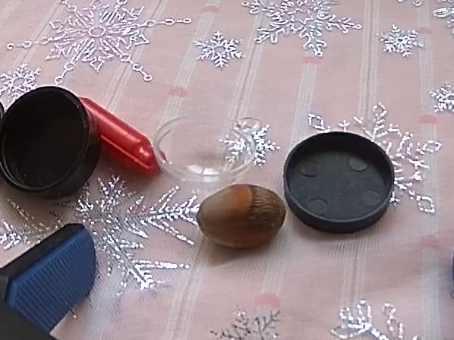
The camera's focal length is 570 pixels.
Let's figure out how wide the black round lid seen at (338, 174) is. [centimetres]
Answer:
3.3 centimeters
